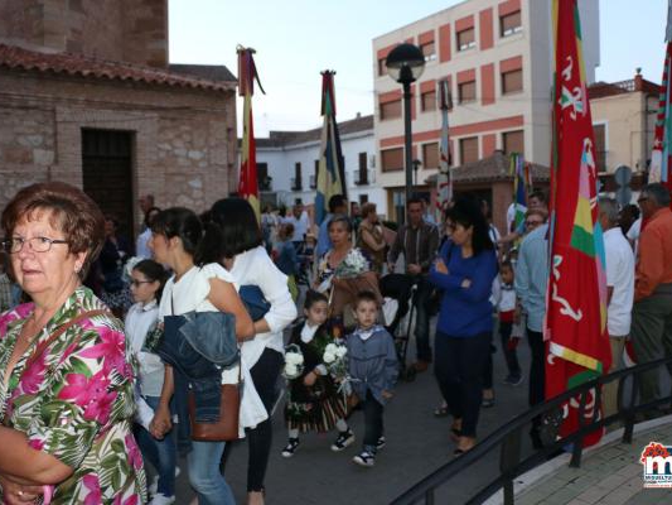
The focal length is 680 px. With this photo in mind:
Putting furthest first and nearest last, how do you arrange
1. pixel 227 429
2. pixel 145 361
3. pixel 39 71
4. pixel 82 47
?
pixel 82 47 → pixel 39 71 → pixel 145 361 → pixel 227 429

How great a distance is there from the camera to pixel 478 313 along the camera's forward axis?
5.26 metres

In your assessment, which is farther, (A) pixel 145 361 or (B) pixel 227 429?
(A) pixel 145 361

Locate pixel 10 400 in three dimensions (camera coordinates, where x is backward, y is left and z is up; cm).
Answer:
(-191, 92, -42)

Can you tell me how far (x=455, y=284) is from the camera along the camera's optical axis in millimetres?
5271

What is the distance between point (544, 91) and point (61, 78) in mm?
32508

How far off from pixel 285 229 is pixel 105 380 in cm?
1225

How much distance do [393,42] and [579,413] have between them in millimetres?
46475

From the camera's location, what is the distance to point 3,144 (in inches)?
454

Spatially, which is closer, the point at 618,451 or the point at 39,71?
the point at 618,451

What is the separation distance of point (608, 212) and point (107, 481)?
4.30 metres

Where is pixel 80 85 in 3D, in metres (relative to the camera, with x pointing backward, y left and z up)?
(-12.48, 4.71, 3.07)

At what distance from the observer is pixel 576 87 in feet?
14.8

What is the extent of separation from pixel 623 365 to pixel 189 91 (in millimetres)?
10836

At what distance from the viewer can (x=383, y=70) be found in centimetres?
4949

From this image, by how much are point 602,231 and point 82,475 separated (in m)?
4.04

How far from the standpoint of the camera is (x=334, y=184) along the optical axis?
919 centimetres

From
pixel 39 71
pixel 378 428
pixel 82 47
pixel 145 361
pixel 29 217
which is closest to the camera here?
pixel 29 217

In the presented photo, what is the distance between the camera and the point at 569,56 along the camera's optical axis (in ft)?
14.9

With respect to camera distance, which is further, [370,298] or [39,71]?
[39,71]

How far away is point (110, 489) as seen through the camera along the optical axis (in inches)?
80.4

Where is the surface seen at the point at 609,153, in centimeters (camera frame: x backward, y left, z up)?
(-3884, -1540, 557)

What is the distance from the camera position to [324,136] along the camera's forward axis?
30.0 ft
